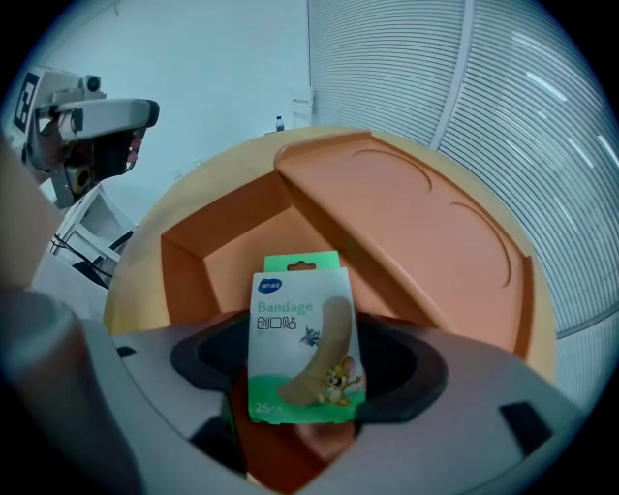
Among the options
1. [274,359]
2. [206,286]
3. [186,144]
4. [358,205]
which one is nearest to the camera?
[274,359]

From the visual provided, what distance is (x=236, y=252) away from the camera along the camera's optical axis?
144 mm

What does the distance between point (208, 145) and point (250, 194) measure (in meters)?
1.563

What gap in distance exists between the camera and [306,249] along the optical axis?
0.471 ft

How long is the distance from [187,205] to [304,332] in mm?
266

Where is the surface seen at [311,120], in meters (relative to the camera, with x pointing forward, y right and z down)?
(1.029, 0.018, -1.104)

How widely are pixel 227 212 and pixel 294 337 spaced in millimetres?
121

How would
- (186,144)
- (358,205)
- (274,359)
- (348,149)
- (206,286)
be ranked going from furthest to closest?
(186,144) > (348,149) > (206,286) > (358,205) > (274,359)

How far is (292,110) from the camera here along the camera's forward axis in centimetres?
111.9

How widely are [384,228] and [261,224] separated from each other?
0.129 meters

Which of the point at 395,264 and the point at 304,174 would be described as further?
the point at 304,174

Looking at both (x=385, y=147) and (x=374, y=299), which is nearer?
(x=374, y=299)

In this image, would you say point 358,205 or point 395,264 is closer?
point 395,264

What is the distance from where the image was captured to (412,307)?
7.2 cm

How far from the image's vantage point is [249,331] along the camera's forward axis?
0.250ft

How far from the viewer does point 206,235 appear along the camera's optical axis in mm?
128

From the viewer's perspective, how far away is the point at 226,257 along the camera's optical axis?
0.142m

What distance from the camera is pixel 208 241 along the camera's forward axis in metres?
0.133

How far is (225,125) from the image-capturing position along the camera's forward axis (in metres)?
0.978

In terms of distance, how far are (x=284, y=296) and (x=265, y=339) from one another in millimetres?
28

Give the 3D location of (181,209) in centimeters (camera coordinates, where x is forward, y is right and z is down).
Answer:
(19.5, -21.5, -6.3)

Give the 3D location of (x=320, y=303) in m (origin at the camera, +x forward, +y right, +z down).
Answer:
(0.088, 0.007, 0.035)

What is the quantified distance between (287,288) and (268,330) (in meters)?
0.029
